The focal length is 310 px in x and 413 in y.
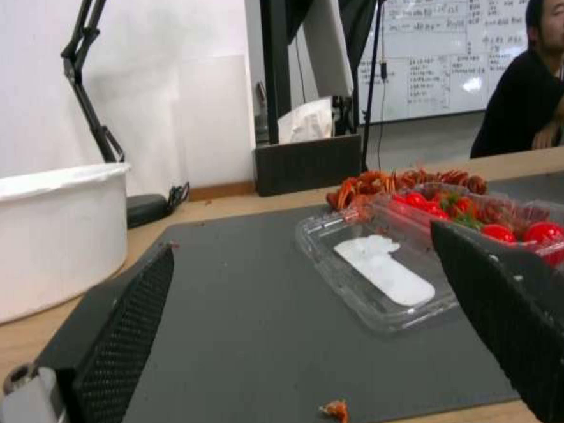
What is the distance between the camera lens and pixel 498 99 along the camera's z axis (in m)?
1.679

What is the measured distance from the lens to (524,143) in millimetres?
1602

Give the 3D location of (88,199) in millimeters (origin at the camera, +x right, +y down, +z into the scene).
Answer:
(-192, -9, 301)

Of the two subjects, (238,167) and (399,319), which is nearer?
(399,319)

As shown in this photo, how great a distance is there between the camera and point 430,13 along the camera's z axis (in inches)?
96.21

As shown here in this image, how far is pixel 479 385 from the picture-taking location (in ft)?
0.520

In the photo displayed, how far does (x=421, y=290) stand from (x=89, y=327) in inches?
8.86

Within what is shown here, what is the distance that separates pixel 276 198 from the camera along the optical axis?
63.7 cm

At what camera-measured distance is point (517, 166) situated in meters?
0.649

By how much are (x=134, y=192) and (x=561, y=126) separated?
1.893 m

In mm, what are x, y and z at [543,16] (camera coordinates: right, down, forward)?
(1228, -688, 1483)

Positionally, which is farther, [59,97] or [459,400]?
[59,97]

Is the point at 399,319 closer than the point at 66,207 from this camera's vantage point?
Yes

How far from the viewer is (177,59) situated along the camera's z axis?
2.281 feet

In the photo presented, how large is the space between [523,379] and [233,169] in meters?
0.666

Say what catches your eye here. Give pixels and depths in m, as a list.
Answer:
- clamshell box (382, 277): 0.263 m

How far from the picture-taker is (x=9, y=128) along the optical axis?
2.223ft

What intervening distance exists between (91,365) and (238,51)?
70.3 centimetres
